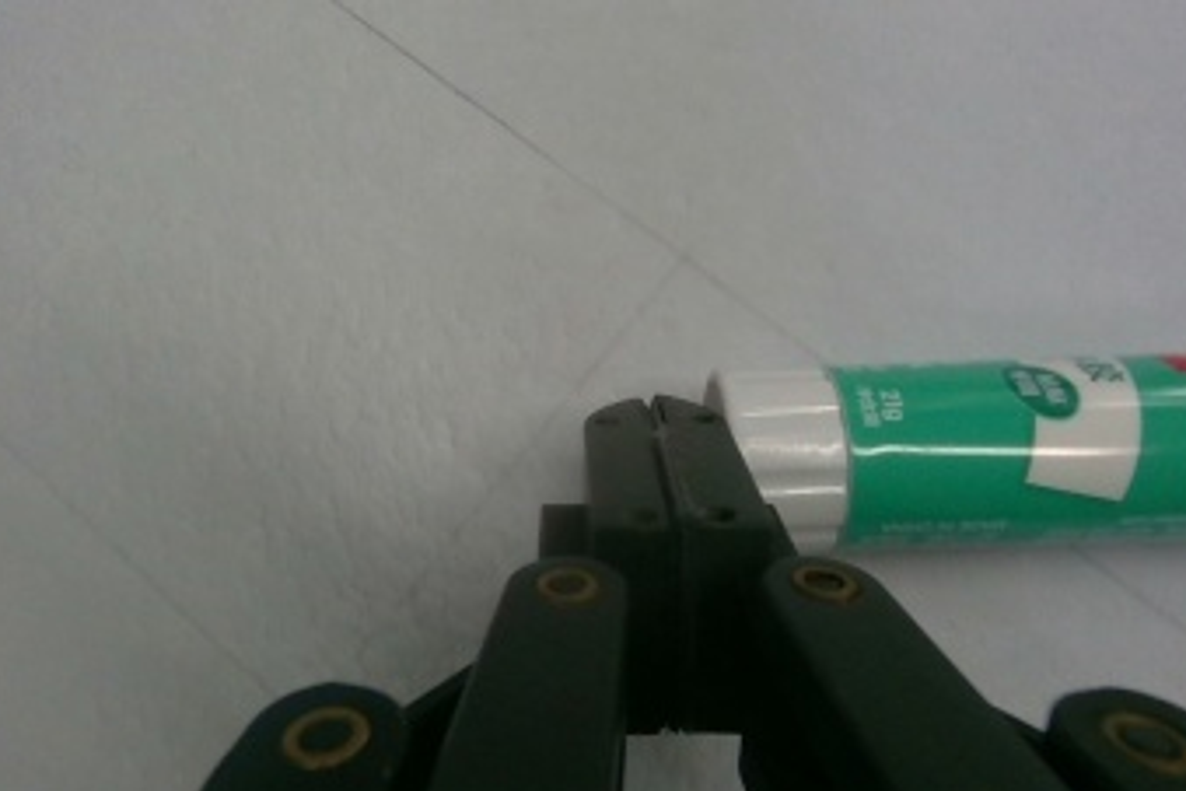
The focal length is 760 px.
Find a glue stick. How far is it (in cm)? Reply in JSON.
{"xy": [1089, 446], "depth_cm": 10.1}
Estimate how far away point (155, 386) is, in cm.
12.3
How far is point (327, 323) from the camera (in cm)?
12.4
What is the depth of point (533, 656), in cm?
6.1
